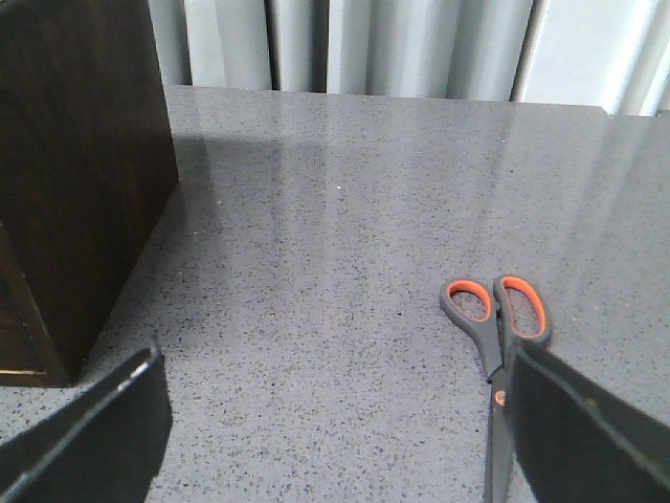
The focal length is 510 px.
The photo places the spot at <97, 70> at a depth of 33.6 cm.
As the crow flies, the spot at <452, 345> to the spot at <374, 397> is 7.3 cm.
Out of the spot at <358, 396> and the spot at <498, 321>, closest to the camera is the spot at <358, 396>.
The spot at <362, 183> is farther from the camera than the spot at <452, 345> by 17.0 cm.
